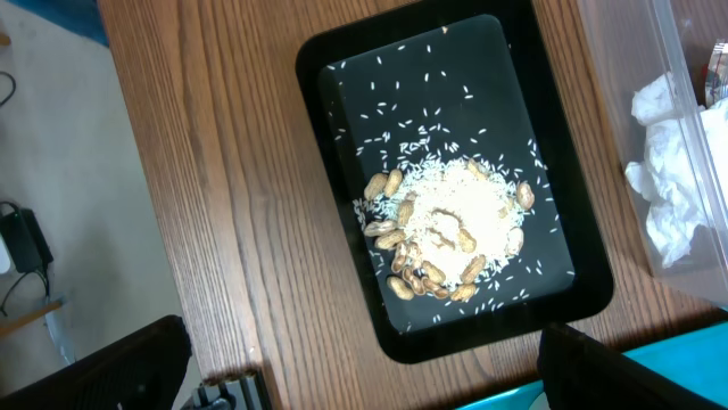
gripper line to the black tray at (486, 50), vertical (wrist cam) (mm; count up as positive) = 53
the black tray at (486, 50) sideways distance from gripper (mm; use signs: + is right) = 104
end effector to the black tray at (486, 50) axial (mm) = 272
